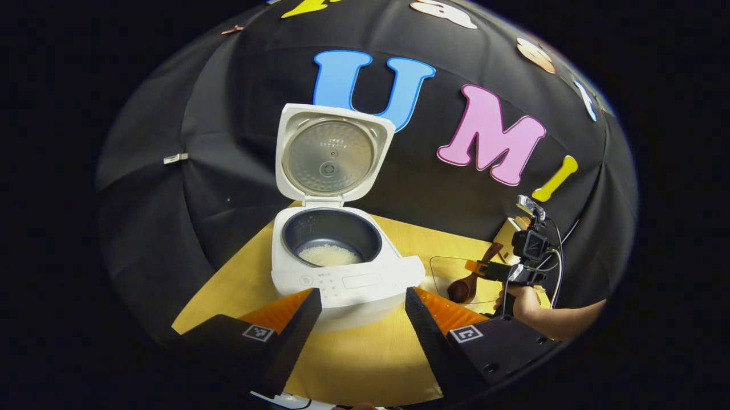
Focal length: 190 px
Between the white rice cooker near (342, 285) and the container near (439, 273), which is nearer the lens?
The white rice cooker.
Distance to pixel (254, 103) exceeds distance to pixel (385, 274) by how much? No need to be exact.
20 centimetres.
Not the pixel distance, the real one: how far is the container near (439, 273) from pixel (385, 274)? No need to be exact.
36 centimetres.
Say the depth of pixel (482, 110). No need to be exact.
37 centimetres.
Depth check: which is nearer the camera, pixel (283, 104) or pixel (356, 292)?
Pixel (356, 292).
